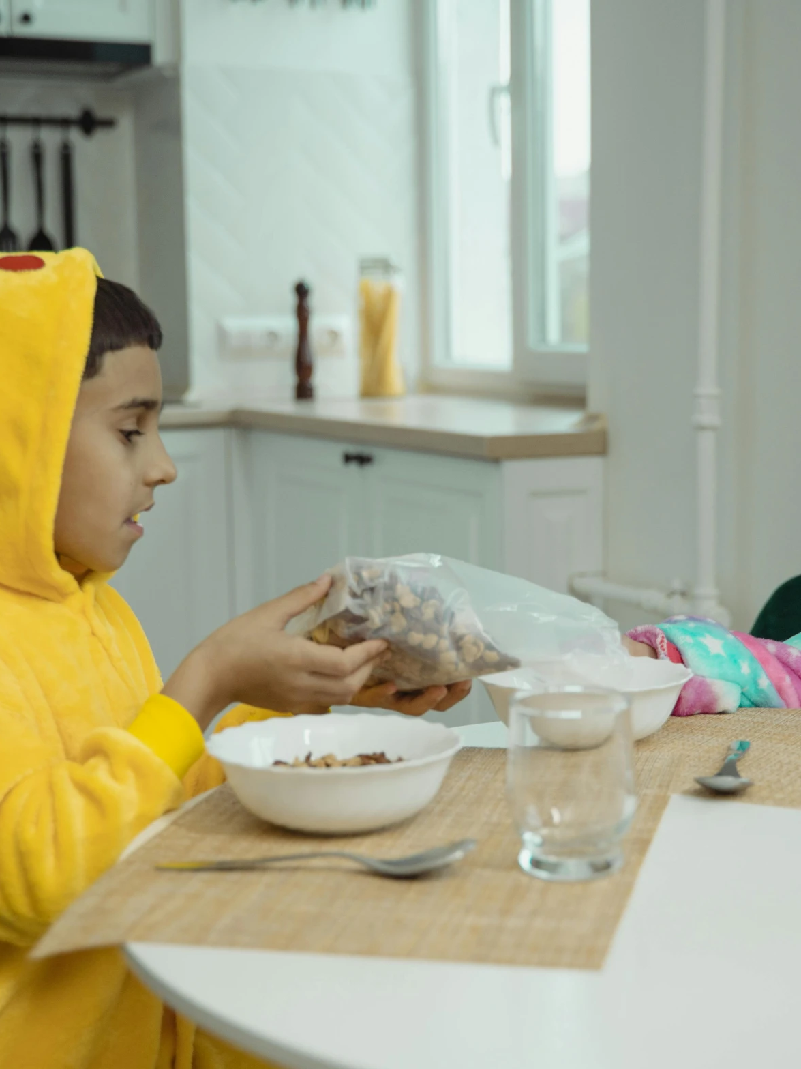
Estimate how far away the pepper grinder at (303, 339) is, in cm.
360.4
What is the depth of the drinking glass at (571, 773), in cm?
83.3
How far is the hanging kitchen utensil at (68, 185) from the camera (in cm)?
371.5
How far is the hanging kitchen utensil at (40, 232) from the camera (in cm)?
368.4
